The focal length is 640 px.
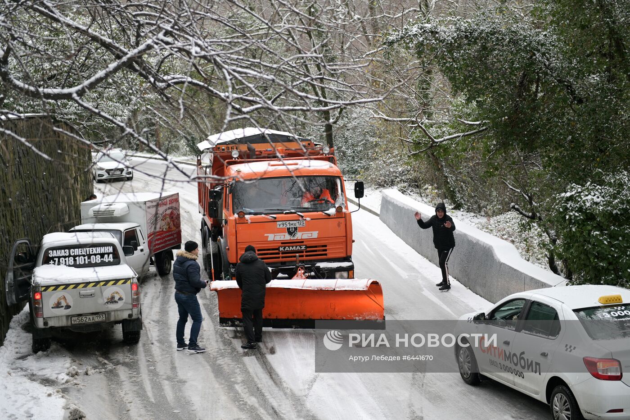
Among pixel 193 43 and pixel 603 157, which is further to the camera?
pixel 603 157

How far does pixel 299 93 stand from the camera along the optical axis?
587 cm

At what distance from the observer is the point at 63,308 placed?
9.81 m

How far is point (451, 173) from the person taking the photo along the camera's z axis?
77.7ft

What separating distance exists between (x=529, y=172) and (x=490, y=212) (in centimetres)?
831

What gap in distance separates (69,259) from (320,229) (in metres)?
4.40

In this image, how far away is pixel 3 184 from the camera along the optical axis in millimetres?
11062

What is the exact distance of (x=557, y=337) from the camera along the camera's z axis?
6844mm

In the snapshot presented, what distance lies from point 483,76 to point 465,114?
14.4ft

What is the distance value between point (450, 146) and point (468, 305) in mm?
5542

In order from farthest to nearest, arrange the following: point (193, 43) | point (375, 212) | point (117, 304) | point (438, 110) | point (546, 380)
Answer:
point (375, 212)
point (438, 110)
point (117, 304)
point (546, 380)
point (193, 43)

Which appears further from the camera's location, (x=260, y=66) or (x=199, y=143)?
(x=199, y=143)

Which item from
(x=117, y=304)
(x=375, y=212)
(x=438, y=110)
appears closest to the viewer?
(x=117, y=304)

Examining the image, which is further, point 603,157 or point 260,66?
point 603,157

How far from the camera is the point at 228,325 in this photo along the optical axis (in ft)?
35.9

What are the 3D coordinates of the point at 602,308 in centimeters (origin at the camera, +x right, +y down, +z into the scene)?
(311, 107, 691)

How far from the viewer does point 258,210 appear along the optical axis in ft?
39.1

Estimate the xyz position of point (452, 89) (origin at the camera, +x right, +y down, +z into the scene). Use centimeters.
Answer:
(275, -242, 1281)

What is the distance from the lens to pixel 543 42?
11812 millimetres

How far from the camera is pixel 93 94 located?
44.5 ft

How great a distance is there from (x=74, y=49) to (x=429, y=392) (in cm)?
588

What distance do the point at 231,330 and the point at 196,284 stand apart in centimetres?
167

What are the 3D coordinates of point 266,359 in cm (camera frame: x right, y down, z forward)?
(-73, 225, 962)
